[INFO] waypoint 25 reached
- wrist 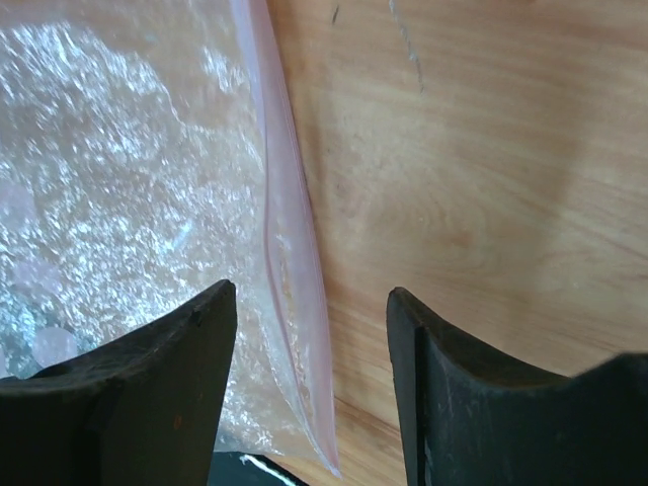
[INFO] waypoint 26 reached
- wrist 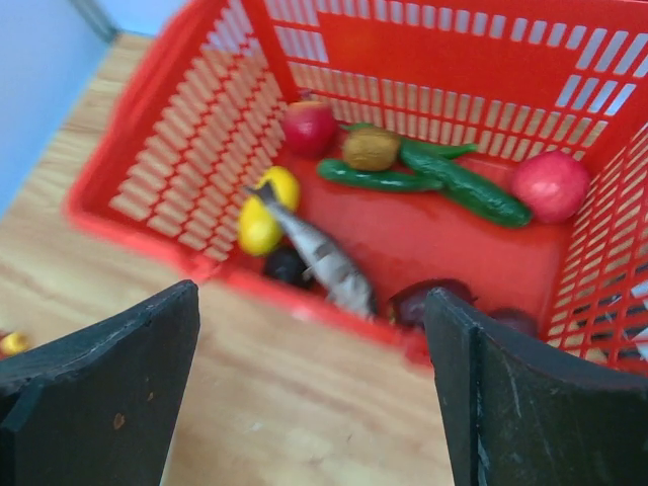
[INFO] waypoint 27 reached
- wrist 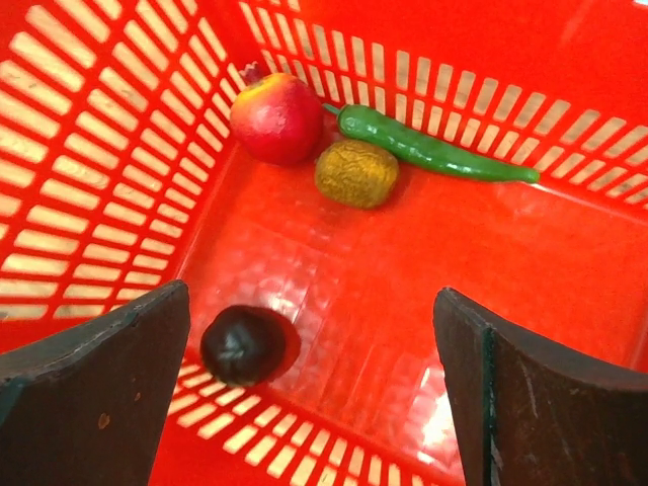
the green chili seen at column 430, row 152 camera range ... 13.7 inches
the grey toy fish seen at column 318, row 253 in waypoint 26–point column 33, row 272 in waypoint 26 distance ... 17.5 inches
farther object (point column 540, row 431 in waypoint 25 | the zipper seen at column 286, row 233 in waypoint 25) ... the zipper seen at column 286, row 233 in waypoint 25
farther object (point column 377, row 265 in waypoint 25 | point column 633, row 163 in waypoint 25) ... point column 377, row 265 in waypoint 25
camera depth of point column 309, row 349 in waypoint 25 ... 8.9 inches
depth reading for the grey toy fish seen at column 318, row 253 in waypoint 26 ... 18.4 inches
